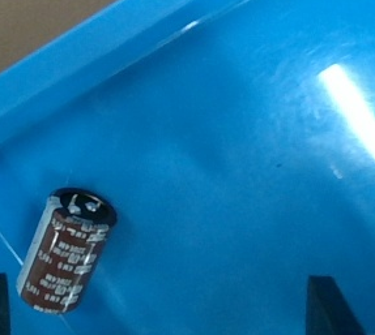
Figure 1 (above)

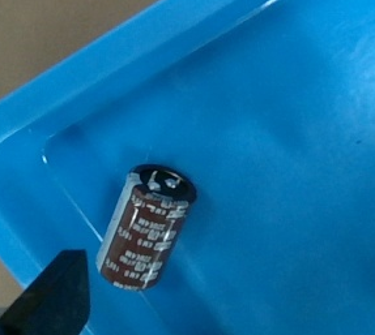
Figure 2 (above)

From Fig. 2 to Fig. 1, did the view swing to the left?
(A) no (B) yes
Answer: A
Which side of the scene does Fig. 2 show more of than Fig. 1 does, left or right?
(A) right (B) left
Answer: B
